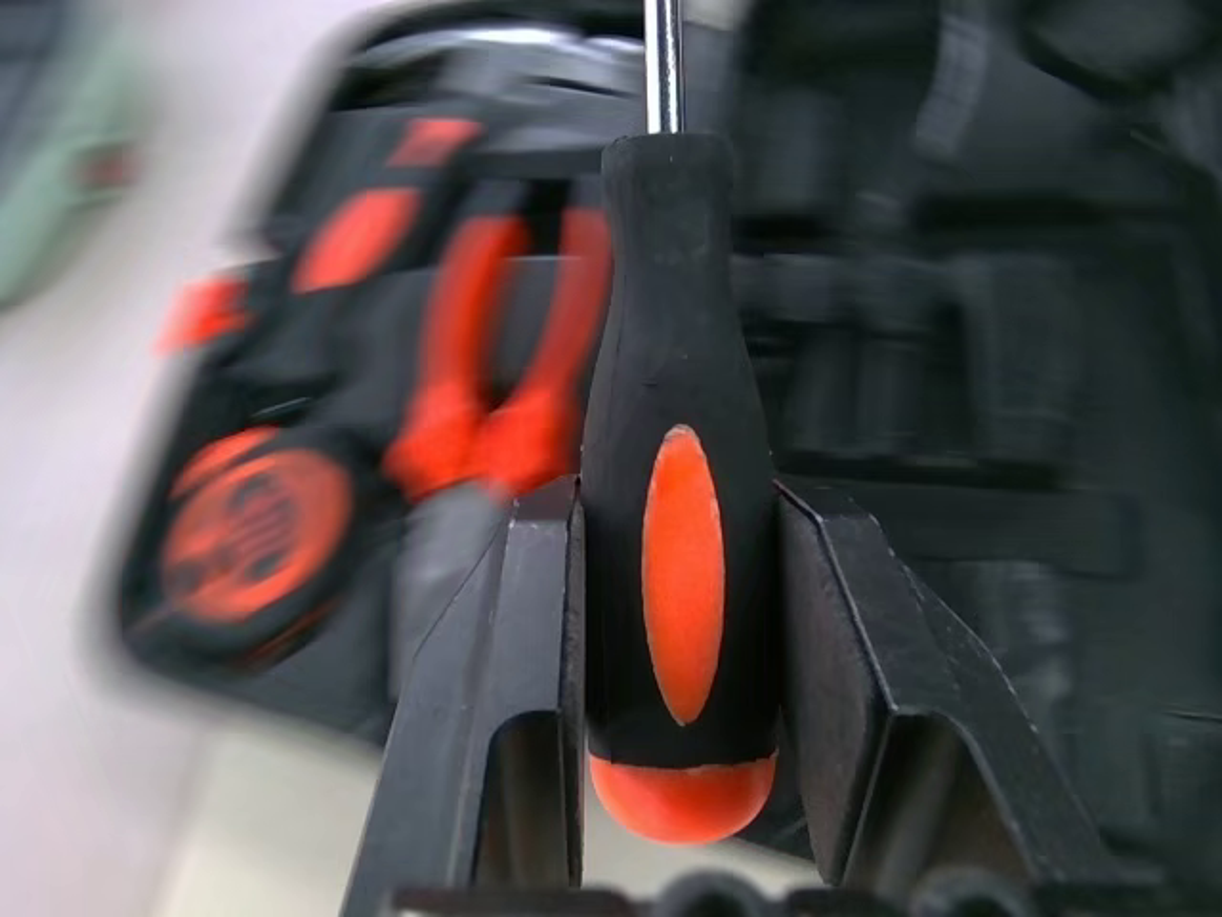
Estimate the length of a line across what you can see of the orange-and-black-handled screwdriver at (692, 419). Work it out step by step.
Physical size ≈ 2.0 cm
Edge pixels: (586, 423), (762, 418)
Apparent size = √((762 - 586)² + (423 - 418)²) = 176 px
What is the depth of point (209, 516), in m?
0.218
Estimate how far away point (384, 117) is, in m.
0.267
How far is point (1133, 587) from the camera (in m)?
0.153
